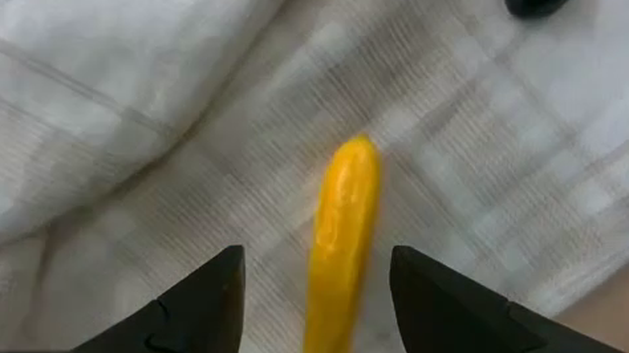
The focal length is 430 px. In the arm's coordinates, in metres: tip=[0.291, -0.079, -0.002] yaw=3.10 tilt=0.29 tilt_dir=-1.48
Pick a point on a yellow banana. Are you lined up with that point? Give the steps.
Yellow banana: at (344, 223)
Going straight down, the gripper lands at: (326, 268)
Error right in the image ≈ 0.003 m
Error up in the image ≈ 0.012 m
Image right, in the arm's axes = (cos(yaw), sin(yaw)) = (cos(3.10), sin(3.10)) = (-0.999, 0.042)
Image up, in the arm's axes = (-sin(yaw), cos(yaw)) = (-0.042, -0.999)
Move = error right × image right + error up × image up = 0.003 × (-0.999, 0.042) + 0.012 × (-0.042, -0.999) = (-0.004, -0.012) m
New position = tip + move = (0.291, -0.079) + (-0.004, -0.012) = (0.287, -0.091) m
Length of the move = √((-0.004)² + (-0.012)²) = 0.013 m
Lined up (within 0.02 m)? 0.013 < 0.02, so yes
